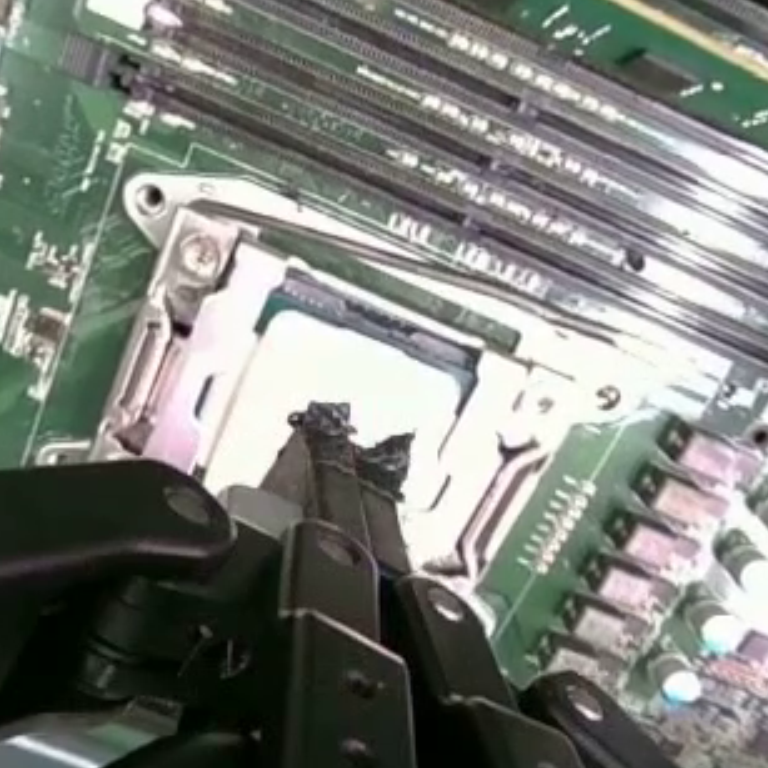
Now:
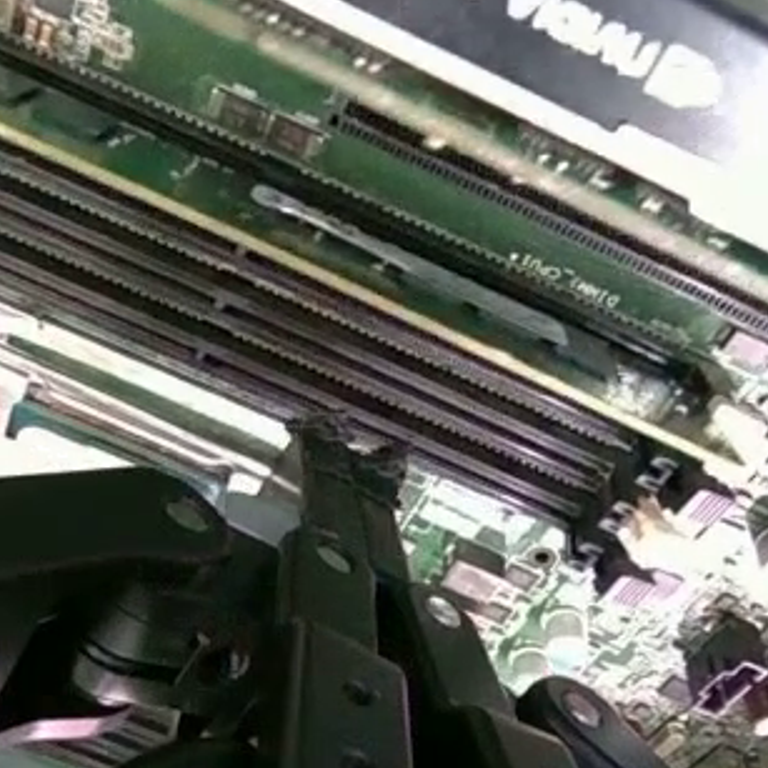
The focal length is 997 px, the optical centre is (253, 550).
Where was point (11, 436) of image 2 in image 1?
[260, 328]
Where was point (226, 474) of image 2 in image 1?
[473, 357]
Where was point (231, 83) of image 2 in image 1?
out of view
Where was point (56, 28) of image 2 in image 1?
out of view
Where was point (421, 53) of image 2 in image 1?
out of view
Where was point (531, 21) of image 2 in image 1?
out of view
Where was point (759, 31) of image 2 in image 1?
out of view
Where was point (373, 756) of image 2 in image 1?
on the gripper
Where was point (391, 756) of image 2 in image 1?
on the gripper
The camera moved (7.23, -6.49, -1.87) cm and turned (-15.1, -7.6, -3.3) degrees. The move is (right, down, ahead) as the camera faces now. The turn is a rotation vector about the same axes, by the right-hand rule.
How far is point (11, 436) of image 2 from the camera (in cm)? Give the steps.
Same point in image 1: (260, 328)
Lens distortion: small
With the camera's turn undone = (260, 328) rotated by (15.1, 7.6, 3.3) degrees = (424, 28)
Parallax in x = 424 - 11 = 413 px
Pixels from centre = 424 - 253 = 171 px
Depth = (focal length × move right - pixels from centre × move ahead) / parallax = (997 × 7.23 - 171 × (-1.87)) / 413 = (7208.31 - (-319.77)) / 413 = 7528.08 / 413 = 18.2 cm
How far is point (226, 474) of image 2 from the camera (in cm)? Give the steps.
Same point in image 1: (473, 357)
Lens distortion: small
With the camera's turn undone = (473, 357) rotated by (15.1, 7.6, 3.3) degrees = (666, 67)
Parallax in x = 666 - 226 = 440 px
Pixels from centre = 666 - 253 = 413 px
Depth = (focal length × move right - pixels from centre × move ahead) / parallax = (997 × 7.23 - 413 × (-1.87)) / 440 = (7208.31 - (-772.31)) / 440 = 7980.62 / 440 = 18.1 cm
